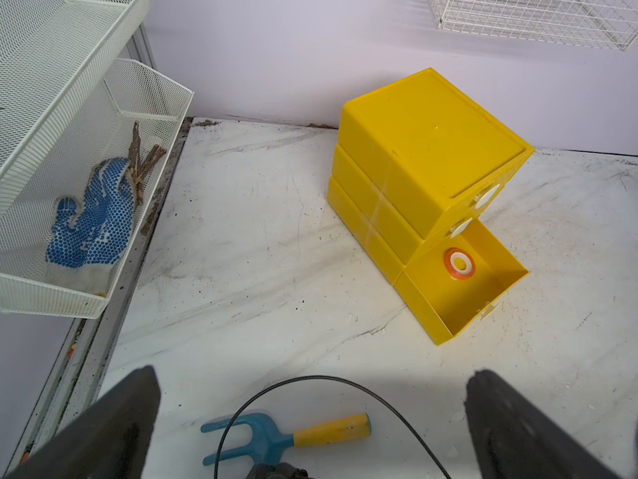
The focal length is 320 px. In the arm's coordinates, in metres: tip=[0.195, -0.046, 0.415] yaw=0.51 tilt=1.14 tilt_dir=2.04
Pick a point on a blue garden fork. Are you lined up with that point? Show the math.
Blue garden fork: at (268, 445)
Going straight down, the gripper lands at: (285, 457)
Error right in the picture ≈ -0.024 m
Error up in the picture ≈ 0.011 m
Picture right, in the arm's axes = (cos(yaw), sin(yaw)) = (cos(0.51), sin(0.51)) = (0.873, 0.488)
Picture up, in the arm's axes = (-sin(yaw), cos(yaw)) = (-0.488, 0.873)
Move = error right × picture right + error up × picture up = -0.024 × (0.873, 0.488) + 0.011 × (-0.488, 0.873) = (-0.026, -0.002) m
Goal = tip + move = (0.195, -0.046) + (-0.026, -0.002) = (0.169, -0.048) m
Length of the move = √((-0.026)² + (-0.002)²) = 0.026 m
Lined up (within 0.02 m)? 0.026 ≥ 0.02, so no
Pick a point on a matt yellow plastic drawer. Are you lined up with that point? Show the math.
Matt yellow plastic drawer: at (436, 153)
Going straight down, the gripper lands at: (285, 457)
Error right in the picture ≈ 0.175 m
Error up in the picture ≈ 0.294 m
Picture right, in the arm's axes = (cos(yaw), sin(yaw)) = (cos(0.51), sin(0.51)) = (0.873, 0.488)
Picture up, in the arm's axes = (-sin(yaw), cos(yaw)) = (-0.488, 0.873)
Move = error right × picture right + error up × picture up = 0.175 × (0.873, 0.488) + 0.294 × (-0.488, 0.873) = (0.009, 0.342) m
Goal = tip + move = (0.195, -0.046) + (0.009, 0.342) = (0.204, 0.296) m
Length of the move = √(0.009² + 0.342²) = 0.342 m
Lined up (within 0.02 m)? 0.342 ≥ 0.02, so no
